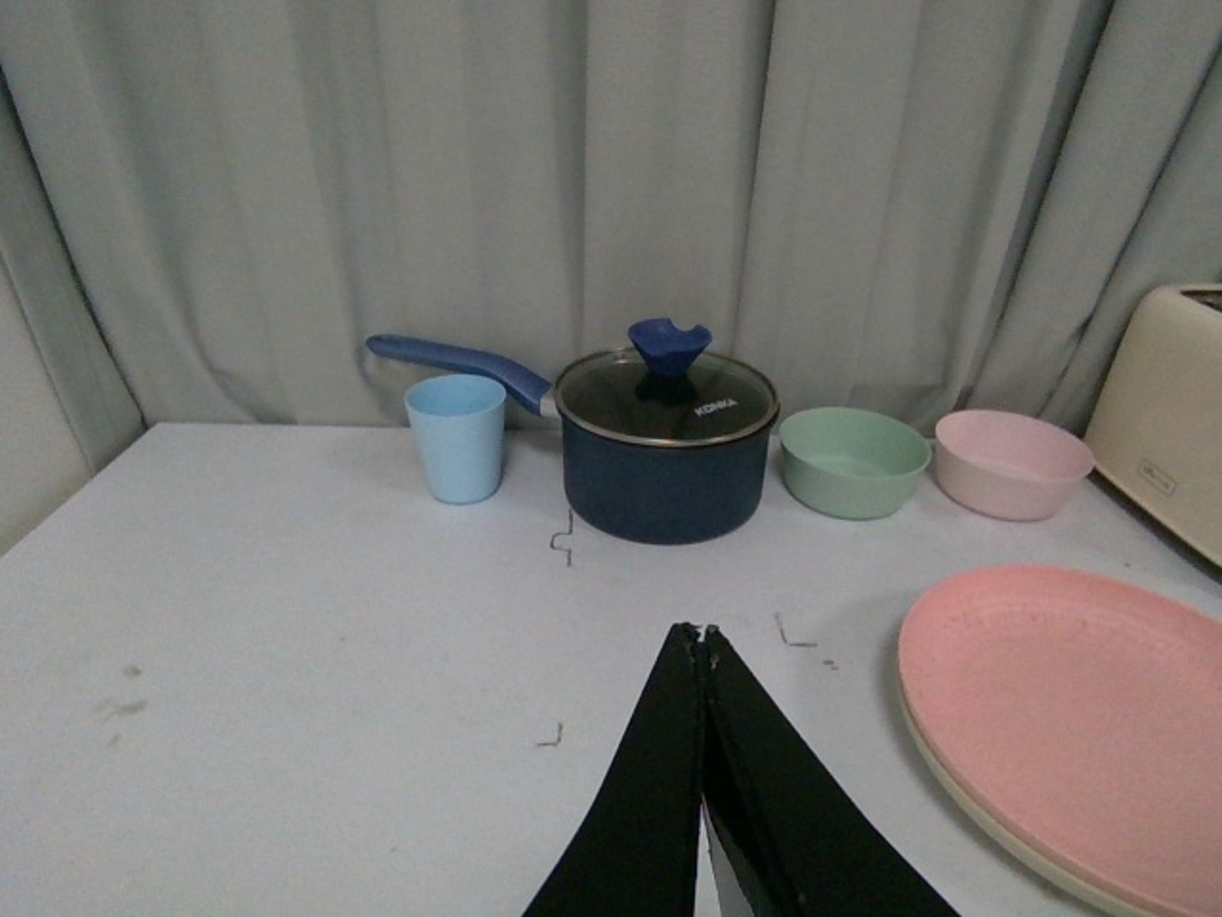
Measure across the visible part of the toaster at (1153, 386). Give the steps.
Actual size ≈ 17.9 cm
Edges: (1153, 291), (1153, 518)
Size in the image = 518 - 291 = 227 px
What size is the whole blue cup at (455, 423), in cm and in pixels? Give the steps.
Actual size ≈ 10.5 cm
Edges: (455, 375), (455, 503)
Size in the image = 503 - 375 = 128 px
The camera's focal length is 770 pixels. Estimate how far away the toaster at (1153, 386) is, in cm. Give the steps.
Distance from the camera = focal length * actual size / size in the image = 770 * 17.9 / 227 = 60.7 cm
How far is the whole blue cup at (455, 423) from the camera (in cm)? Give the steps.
Distance from the camera = focal length * actual size / size in the image = 770 * 10.5 / 128 = 63.2 cm
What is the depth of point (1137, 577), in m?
0.540
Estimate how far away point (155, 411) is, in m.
0.702
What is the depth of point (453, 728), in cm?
41.4
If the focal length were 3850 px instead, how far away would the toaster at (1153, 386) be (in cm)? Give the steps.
Distance from the camera = focal length * actual size / size in the image = 3850 * 17.9 / 227 = 303.6 cm
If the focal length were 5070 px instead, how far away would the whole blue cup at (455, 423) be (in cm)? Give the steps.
Distance from the camera = focal length * actual size / size in the image = 5070 * 10.5 / 128 = 415.9 cm
